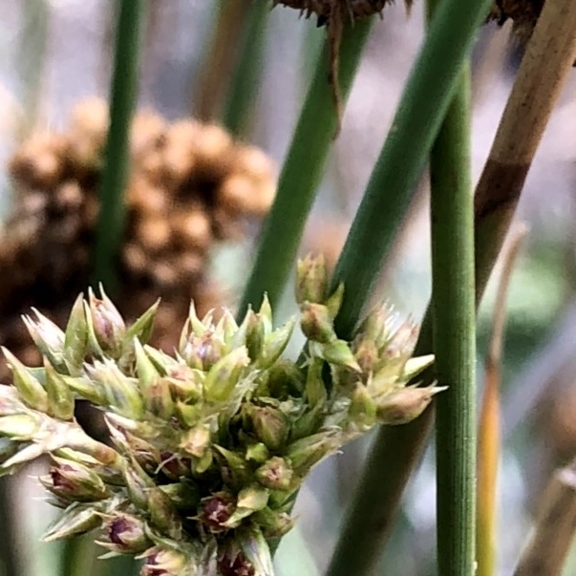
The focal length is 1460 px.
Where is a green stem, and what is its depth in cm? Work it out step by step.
Pixel: (303, 170)
Edges: (243, 313), (360, 21)
Size in pixels = sqrt((360 - 243)**2 + (313 - 21)**2) = 315 px
True size ~ 1.7 cm
Distance from the camera = focal length * true size / size in pixels = 1460 * 1.7 / 315 = 7.9 cm
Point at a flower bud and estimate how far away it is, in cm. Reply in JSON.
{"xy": [75, 338], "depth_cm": 7.3}
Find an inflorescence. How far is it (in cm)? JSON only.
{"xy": [192, 427], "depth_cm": 6.8}
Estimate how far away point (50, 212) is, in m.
0.118
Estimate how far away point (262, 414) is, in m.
0.069
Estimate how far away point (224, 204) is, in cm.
11.9
